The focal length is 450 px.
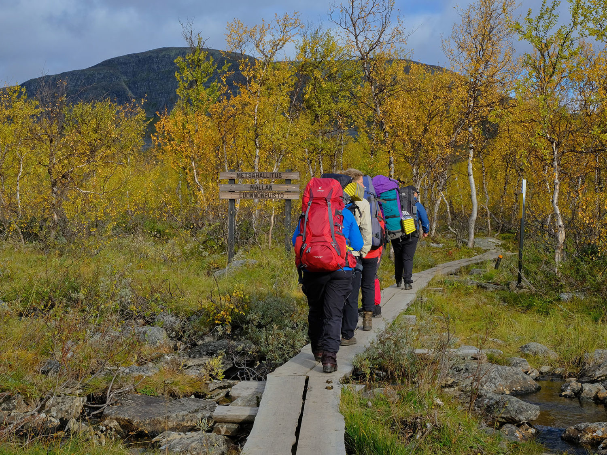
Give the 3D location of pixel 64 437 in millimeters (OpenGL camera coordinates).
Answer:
(-2395, -2103, -4575)

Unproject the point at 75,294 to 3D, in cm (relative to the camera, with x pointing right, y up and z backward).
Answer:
(-389, -114, -779)

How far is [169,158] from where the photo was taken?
77.6ft

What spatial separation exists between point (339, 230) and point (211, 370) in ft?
10.6

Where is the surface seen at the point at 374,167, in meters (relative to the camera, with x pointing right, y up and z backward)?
(4.61, 3.89, -29.07)

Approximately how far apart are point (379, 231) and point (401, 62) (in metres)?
18.3

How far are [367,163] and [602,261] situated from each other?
23303 millimetres

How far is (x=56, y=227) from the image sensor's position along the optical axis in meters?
12.8

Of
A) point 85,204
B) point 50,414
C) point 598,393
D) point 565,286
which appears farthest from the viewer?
point 85,204

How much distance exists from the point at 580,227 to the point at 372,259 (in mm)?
7102

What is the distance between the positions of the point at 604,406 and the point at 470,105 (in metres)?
16.8

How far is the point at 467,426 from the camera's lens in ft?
13.7

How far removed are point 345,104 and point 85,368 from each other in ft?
89.7

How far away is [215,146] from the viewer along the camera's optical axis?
66.9 feet

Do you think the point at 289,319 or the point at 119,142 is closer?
the point at 289,319

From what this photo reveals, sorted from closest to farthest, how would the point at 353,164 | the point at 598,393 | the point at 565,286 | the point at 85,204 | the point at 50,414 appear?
the point at 50,414, the point at 598,393, the point at 565,286, the point at 85,204, the point at 353,164

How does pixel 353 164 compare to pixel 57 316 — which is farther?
pixel 353 164

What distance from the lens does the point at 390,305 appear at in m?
8.65

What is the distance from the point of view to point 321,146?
3049 cm

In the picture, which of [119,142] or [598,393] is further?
[119,142]

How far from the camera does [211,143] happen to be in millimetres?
21157

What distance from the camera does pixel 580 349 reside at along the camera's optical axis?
23.7 feet

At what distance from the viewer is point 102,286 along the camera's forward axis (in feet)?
26.8
